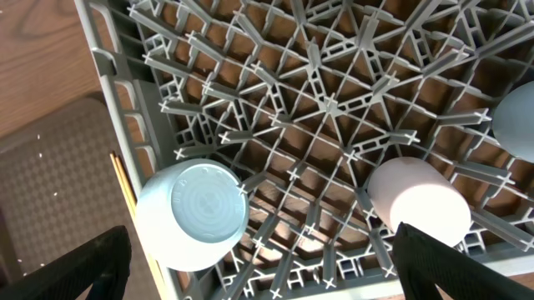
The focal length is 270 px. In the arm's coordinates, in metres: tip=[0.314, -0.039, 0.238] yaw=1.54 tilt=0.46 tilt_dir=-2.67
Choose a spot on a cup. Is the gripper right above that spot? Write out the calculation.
Cup: pixel (415, 199)
Where the gripper would land: (311, 171)
Offset right in the picture ≈ 0.088 m
Offset up in the picture ≈ -0.008 m
Picture right, in the arm's axes = (cos(yaw), sin(yaw)) = (cos(1.54), sin(1.54)) = (0.031, 1.000)
Picture up, in the arm's axes = (-sin(yaw), cos(yaw)) = (-1.000, 0.031)
Move = offset right × picture right + offset up × picture up = 0.088 × (0.031, 1.000) + (-0.008) × (-1.000, 0.031) = (0.011, 0.088) m
New position = tip + move = (0.314, -0.039) + (0.011, 0.088) = (0.325, 0.049) m
Length of the move = √(0.011² + 0.088²) = 0.089 m
Lined up (within 0.02 m)? 0.089 ≥ 0.02, so no
